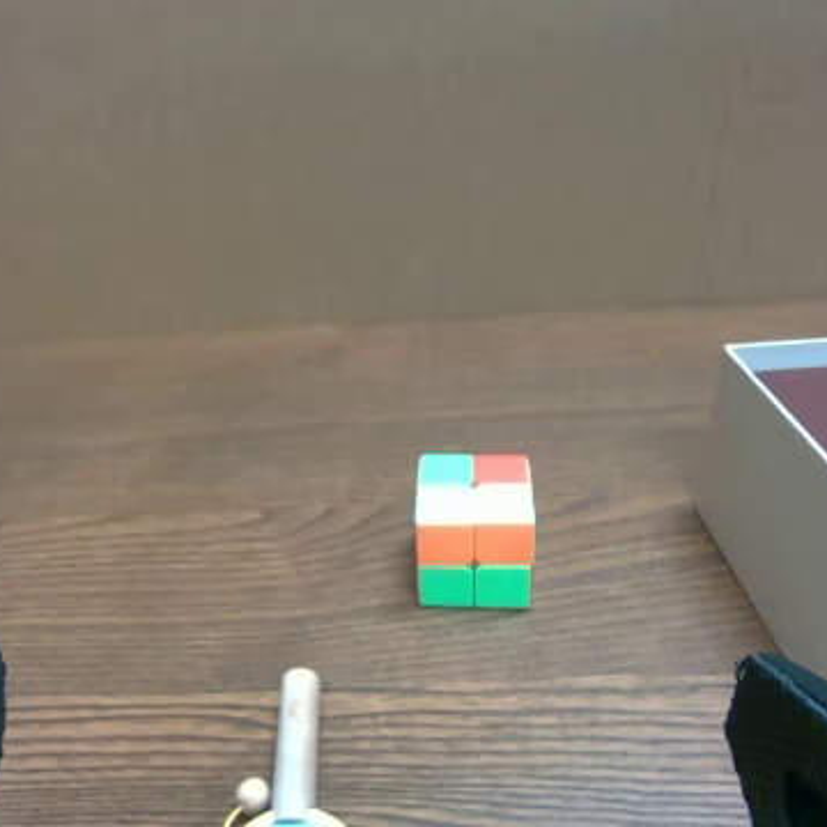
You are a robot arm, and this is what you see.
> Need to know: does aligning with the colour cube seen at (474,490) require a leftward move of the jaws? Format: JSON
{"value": false}
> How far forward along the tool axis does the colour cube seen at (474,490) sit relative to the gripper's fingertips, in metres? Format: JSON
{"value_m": 0.203}
